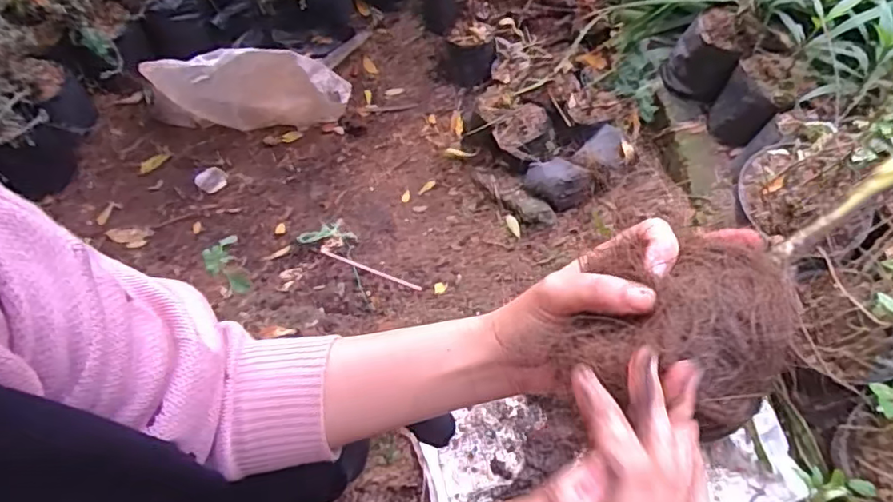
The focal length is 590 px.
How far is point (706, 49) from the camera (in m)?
1.045
